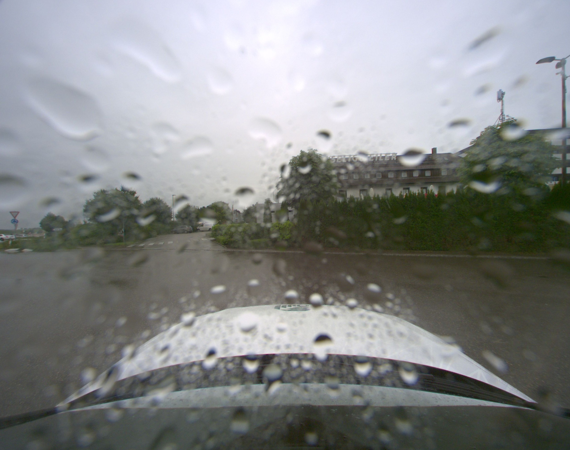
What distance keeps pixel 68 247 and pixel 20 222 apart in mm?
9707

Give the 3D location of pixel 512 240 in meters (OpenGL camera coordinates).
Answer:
(9.71, -0.73, -9.27)

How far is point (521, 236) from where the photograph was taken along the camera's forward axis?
907 centimetres

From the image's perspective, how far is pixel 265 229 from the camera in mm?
15942

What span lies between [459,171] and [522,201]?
4788 mm

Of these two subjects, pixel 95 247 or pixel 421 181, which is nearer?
pixel 95 247

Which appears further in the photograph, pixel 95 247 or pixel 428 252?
pixel 95 247

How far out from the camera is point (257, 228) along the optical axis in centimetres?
1742

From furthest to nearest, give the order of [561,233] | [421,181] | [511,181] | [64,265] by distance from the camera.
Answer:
[421,181]
[511,181]
[64,265]
[561,233]

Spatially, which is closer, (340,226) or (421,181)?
(340,226)

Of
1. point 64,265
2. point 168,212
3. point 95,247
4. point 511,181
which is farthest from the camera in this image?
point 168,212

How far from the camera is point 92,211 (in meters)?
22.3

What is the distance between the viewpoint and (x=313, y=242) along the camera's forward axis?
12.8 meters

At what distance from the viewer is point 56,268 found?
919 cm

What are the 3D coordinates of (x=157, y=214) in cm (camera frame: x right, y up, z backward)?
(-2595, 187, -4219)

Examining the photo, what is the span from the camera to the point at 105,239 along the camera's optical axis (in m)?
23.5

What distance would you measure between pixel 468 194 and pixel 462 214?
3.15 ft

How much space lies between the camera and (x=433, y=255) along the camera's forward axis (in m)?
9.24

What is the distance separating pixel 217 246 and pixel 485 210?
1583 cm

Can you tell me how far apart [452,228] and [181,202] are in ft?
172

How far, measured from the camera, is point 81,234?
24.7 metres

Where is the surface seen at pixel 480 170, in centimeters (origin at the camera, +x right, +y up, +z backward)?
(996, 273, -1106)

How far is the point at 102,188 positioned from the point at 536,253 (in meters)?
40.6
